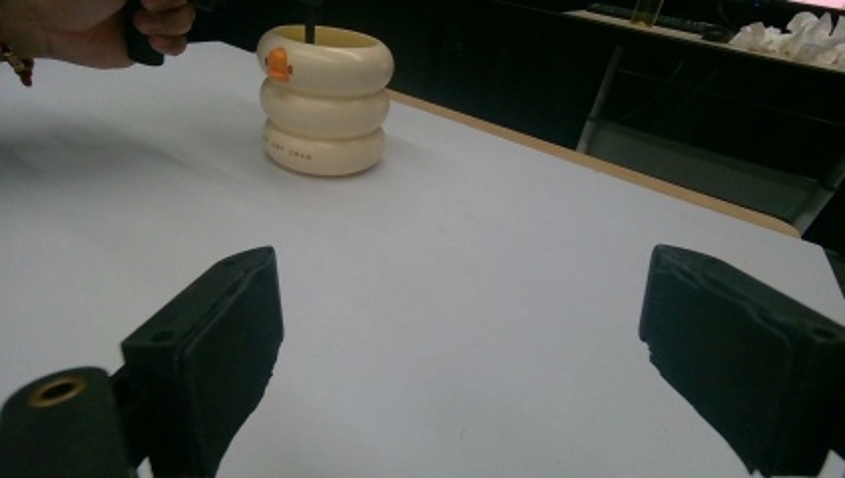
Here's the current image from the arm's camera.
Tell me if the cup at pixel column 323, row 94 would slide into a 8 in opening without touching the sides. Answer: Yes.
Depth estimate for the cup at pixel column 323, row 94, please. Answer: Around 12.2 in.
